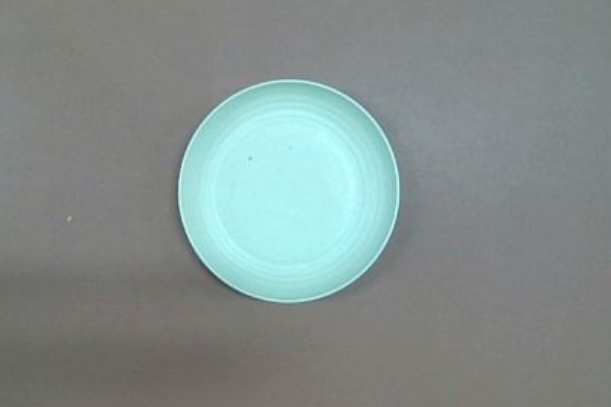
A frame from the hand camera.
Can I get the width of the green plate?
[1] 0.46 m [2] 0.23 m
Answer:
2
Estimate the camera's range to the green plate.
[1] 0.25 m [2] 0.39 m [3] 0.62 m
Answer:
3
